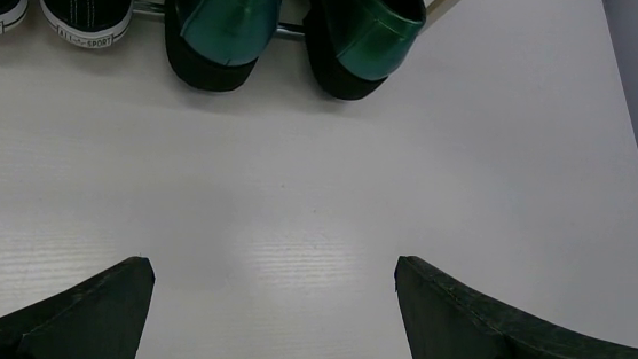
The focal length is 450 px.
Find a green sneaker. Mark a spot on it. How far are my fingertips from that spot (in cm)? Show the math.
Where the fingertips would meet: at (273, 265), depth: about 14.9 cm
Green sneaker: at (364, 20), depth: about 36.6 cm
Ahead = object depth - fingertip depth = 36.6 - 14.9 = 21.7 cm
Right of the fingertips: about 6.7 cm
Down from the fingertips: about -17.7 cm
Straight-line distance = sqrt(ahead^2 + right^2 + down^2) = sqrt(21.7^2 + 6.7^2 + (-17.7)^2) = 28.8 cm
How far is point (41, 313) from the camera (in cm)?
9.5
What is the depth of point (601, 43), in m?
0.718
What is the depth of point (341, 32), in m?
0.388
